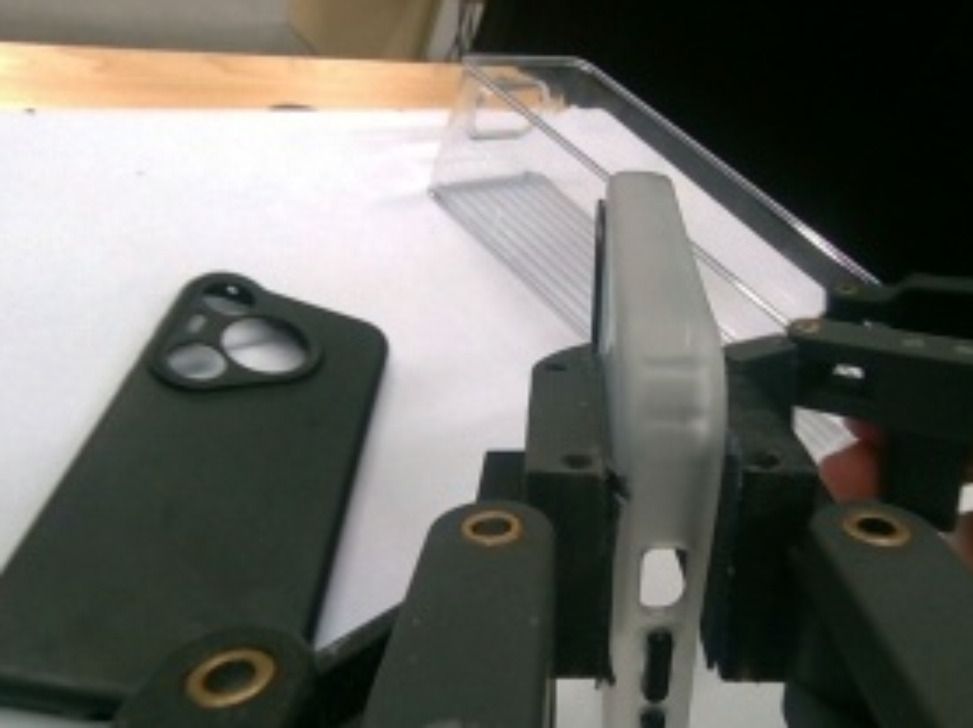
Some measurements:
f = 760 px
<question>Let's figure out how wide the black phone case at [176, 544] is. Give it in mm.</question>
<answer>Approximately 80 mm.</answer>
<question>If I'm looking through this camera, how far away is the black phone case at [176, 544] (mm)?</question>
<answer>Approximately 206 mm.</answer>
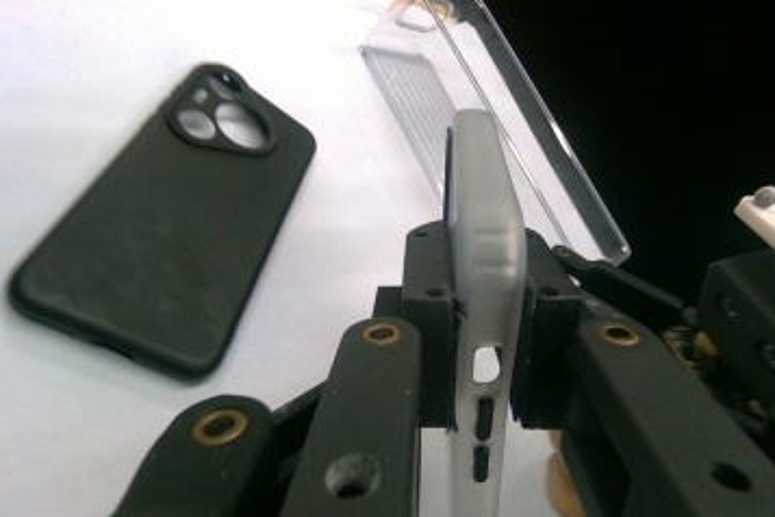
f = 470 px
<question>Let's figure out how wide the phone at [135, 279] is. Give it in mm.</question>
<answer>Approximately 77 mm.</answer>
<question>If I'm looking through this camera, how far away is the phone at [135, 279] (mm)?</question>
<answer>Approximately 184 mm.</answer>
